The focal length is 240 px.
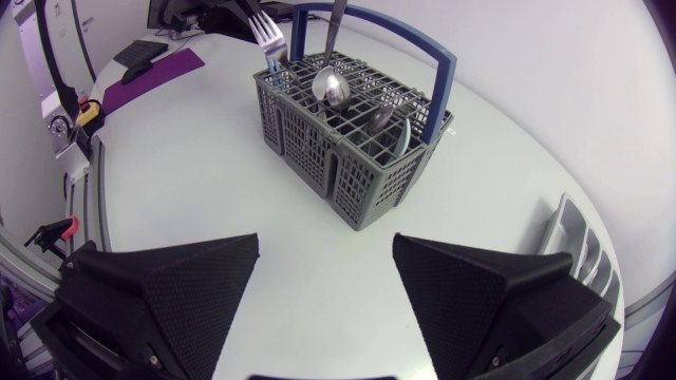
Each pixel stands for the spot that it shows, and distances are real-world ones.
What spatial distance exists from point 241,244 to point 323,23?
1.011 m

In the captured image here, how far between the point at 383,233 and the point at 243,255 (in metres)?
0.226

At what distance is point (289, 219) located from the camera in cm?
29.1

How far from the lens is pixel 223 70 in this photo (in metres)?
0.540

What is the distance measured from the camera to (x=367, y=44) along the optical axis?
2.315 feet

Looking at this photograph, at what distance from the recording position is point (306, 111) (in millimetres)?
229

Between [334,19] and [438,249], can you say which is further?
[334,19]

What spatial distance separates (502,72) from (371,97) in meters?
0.527

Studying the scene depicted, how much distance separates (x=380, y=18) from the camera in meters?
0.176

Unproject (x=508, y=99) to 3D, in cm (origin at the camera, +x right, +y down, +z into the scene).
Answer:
(50.6, -21.9, 50.8)

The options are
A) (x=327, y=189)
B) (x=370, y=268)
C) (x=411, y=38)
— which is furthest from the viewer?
(x=327, y=189)

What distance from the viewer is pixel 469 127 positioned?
0.454 metres

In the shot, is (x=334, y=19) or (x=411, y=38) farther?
(x=334, y=19)

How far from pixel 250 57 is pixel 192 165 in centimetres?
41.0

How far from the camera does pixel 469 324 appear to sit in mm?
47

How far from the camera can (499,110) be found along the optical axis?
54.7 cm

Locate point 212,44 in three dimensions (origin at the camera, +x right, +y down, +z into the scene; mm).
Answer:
(-404, -466, 678)

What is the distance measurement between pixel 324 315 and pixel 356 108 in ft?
0.720

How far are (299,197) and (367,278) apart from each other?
13.4cm

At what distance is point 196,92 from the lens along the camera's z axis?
1.539 ft

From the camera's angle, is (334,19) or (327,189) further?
(327,189)

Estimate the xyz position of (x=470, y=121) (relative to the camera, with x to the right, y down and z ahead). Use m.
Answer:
(0.323, -0.127, 0.468)

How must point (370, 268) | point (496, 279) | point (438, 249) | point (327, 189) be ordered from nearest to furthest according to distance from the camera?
point (496, 279)
point (438, 249)
point (370, 268)
point (327, 189)
